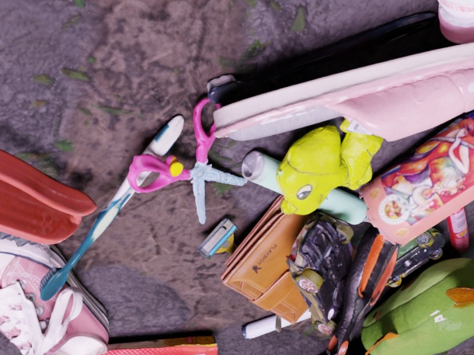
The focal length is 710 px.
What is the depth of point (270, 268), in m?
0.69
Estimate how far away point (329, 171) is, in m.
0.59
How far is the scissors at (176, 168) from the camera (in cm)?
58.2
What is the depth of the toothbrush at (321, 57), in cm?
53.4
